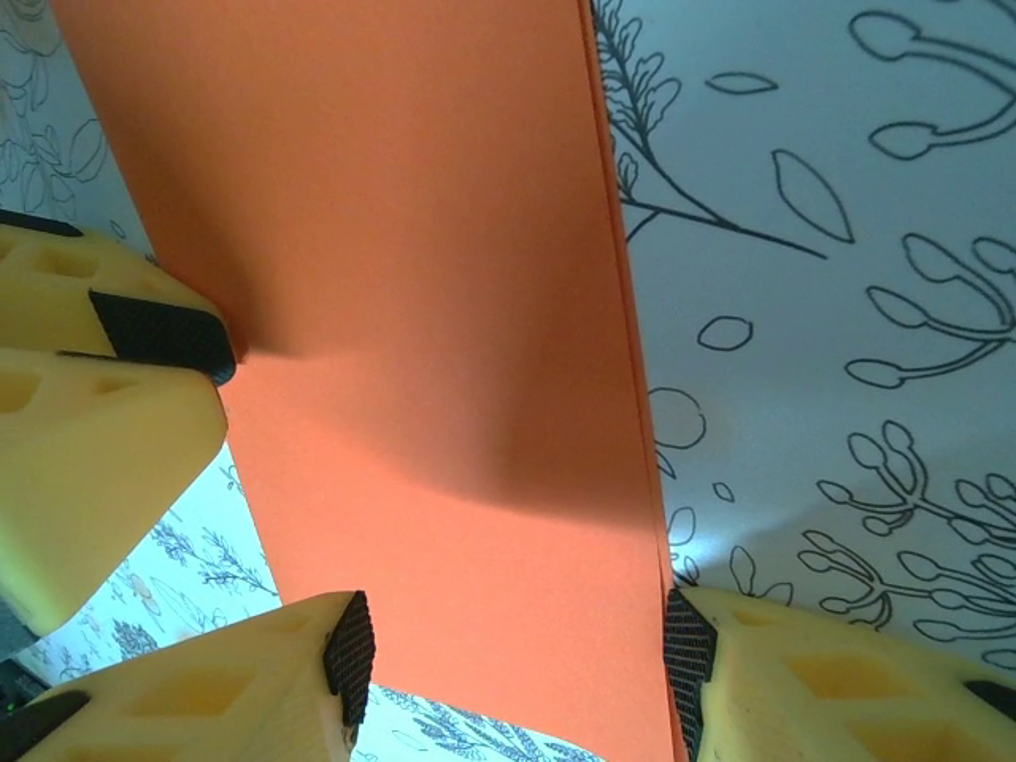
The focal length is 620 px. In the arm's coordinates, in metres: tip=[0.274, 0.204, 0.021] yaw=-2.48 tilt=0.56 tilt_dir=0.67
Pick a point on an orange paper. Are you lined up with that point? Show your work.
Orange paper: pixel (378, 181)
Spot straight below the gripper: (556, 570)
Offset right in the picture ≈ -0.030 m
Offset up in the picture ≈ 0.060 m
Picture right, in the arm's axes = (cos(yaw), sin(yaw)) = (cos(-2.48), sin(-2.48)) = (-0.789, -0.614)
Picture up, in the arm's axes = (-sin(yaw), cos(yaw)) = (0.614, -0.789)
Move = offset right × picture right + offset up × picture up = -0.030 × (-0.789, -0.614) + 0.060 × (0.614, -0.789) = (0.061, -0.029) m
Target = tip + move = (0.274, 0.204) + (0.061, -0.029) = (0.335, 0.175) m
Length of the move = √(0.061² + (-0.029)²) = 0.068 m
Lined up (within 0.02 m)? 0.068 ≥ 0.02, so no
